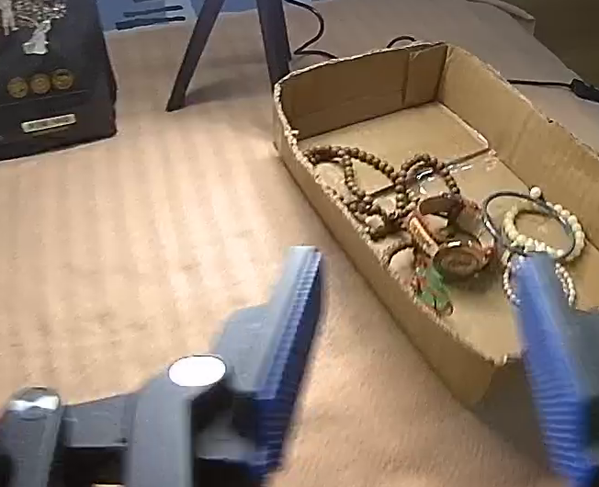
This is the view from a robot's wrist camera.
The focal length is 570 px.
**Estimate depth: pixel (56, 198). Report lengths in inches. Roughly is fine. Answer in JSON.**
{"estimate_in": 16}

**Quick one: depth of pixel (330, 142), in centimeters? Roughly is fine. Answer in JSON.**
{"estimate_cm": 45}

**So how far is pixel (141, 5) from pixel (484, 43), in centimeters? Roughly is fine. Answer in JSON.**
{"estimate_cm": 41}

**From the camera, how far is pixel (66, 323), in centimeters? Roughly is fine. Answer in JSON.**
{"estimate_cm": 34}

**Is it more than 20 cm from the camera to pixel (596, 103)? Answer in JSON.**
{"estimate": true}

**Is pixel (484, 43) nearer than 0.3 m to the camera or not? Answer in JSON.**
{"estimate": false}

